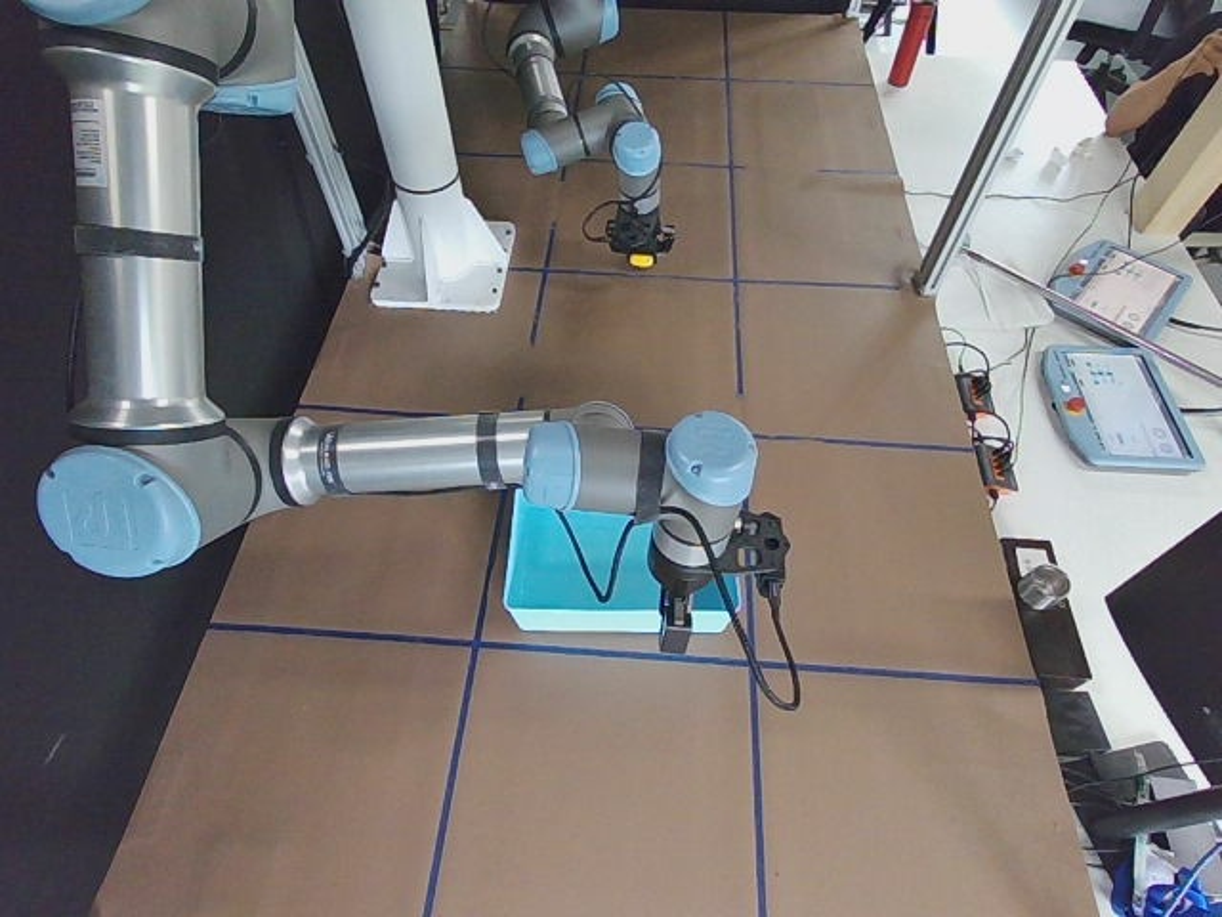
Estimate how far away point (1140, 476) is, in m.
1.308
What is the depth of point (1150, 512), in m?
1.271
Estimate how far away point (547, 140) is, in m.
1.227
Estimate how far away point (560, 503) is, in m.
0.599
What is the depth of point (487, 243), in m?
1.436
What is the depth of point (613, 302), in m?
1.431
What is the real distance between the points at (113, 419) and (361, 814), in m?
0.599
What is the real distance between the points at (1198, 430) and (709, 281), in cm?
98.3
